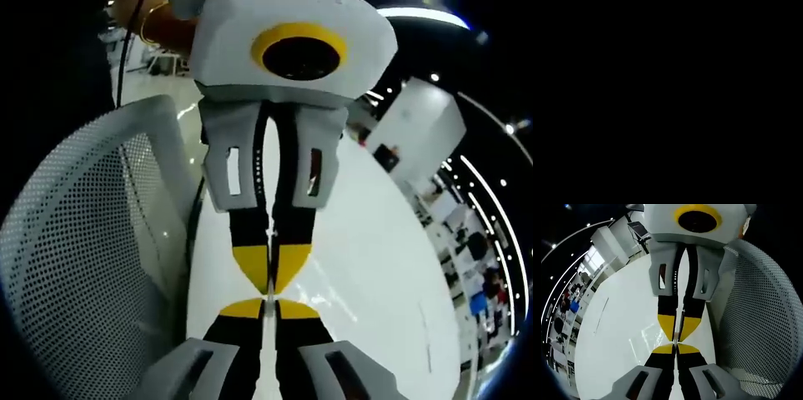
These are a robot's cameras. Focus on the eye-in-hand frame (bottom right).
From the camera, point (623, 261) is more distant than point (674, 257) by 373.6 centimetres.
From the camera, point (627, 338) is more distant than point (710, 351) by 10.4 centimetres.
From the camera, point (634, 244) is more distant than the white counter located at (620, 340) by 365.6 centimetres.
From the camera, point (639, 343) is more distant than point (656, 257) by 15.1 centimetres.
